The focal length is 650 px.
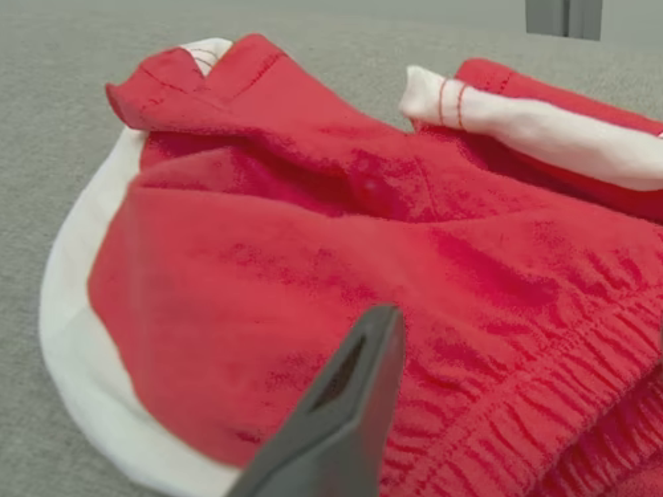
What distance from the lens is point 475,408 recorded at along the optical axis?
4.88 inches

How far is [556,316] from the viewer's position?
0.446ft

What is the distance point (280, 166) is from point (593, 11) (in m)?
0.51

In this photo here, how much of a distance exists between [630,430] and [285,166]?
0.399 ft

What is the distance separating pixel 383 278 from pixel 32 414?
102 millimetres

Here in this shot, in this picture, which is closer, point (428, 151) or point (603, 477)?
point (603, 477)

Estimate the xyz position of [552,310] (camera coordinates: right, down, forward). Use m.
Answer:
(0.048, 0.014, 0.138)

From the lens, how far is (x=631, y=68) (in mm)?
282

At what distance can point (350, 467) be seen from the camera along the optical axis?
0.08 meters

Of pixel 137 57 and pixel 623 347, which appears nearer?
pixel 623 347

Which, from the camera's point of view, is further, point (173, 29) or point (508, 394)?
point (173, 29)

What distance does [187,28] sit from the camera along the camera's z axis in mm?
391

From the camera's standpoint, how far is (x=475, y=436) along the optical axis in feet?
0.39

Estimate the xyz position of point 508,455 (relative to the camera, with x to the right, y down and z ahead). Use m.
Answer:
(0.032, 0.038, 0.116)

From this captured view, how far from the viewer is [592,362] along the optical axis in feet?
0.40

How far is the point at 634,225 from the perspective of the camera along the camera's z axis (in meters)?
0.15

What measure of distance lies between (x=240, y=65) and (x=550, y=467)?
0.18m

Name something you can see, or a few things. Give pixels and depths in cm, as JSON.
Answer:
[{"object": "elastic waistband", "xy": [577, 406], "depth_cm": 11.8}]
